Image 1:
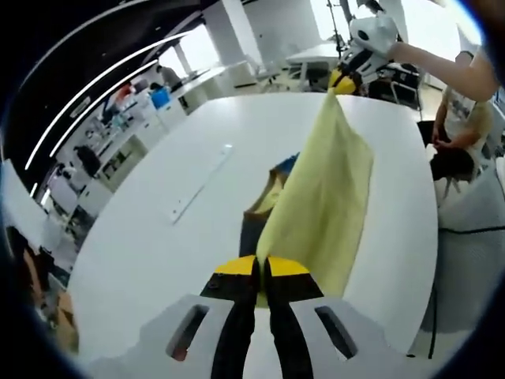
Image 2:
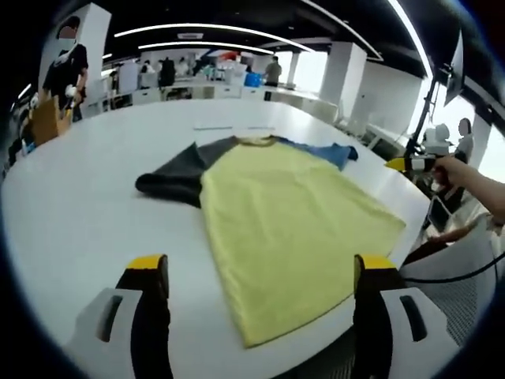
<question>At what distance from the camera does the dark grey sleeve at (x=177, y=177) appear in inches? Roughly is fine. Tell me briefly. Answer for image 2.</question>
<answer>Maybe 10 inches.</answer>
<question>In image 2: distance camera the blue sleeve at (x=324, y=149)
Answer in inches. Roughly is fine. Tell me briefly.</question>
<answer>19 inches or so.</answer>
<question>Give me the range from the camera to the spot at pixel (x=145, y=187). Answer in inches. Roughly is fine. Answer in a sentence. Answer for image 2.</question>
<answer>The depth is 9 inches.</answer>
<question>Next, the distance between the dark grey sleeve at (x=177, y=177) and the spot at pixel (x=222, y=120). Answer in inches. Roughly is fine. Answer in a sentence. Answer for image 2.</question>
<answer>It comes to 16 inches.</answer>
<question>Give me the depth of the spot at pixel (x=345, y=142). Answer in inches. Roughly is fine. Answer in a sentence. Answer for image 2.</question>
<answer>It's about 26 inches away.</answer>
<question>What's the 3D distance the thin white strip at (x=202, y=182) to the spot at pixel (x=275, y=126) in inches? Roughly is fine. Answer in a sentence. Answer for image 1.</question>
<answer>They're about 11 inches apart.</answer>
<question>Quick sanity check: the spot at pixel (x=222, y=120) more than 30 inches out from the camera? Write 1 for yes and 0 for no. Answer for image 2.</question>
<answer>0</answer>
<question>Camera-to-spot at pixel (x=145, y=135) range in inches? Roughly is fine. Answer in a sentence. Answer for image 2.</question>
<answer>That's 16 inches.</answer>
